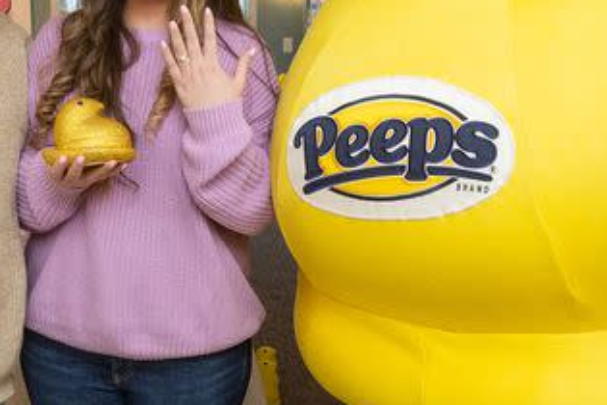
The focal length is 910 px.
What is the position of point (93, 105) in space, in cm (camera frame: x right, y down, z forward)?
(-29, -13, 124)

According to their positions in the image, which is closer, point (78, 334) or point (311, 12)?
point (78, 334)

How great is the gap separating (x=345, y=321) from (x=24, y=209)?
1.68 feet

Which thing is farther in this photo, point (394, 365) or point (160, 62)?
point (160, 62)

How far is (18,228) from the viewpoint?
134 centimetres

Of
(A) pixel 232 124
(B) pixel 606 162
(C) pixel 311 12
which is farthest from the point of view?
(C) pixel 311 12

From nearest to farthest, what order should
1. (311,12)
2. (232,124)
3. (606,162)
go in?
(606,162), (232,124), (311,12)

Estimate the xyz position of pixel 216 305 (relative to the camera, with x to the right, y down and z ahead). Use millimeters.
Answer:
(-127, 149, 1338)

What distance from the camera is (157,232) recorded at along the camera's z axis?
132 centimetres

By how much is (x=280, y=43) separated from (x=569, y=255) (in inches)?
271

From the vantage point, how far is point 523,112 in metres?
0.95

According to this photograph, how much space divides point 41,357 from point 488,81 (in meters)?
0.81

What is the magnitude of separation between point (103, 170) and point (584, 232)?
2.07ft

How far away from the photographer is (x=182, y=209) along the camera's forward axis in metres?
1.33

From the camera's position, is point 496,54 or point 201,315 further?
point 201,315

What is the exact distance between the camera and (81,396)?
137cm

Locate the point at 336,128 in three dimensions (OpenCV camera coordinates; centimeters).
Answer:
(4, -8, 103)

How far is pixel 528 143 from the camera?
0.94 m

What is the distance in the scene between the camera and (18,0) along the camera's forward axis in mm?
7356

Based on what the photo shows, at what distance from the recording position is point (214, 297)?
1.34 metres

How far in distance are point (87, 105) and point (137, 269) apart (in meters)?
0.25

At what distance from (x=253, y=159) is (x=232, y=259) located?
0.19 metres

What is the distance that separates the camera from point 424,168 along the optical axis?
38.3 inches
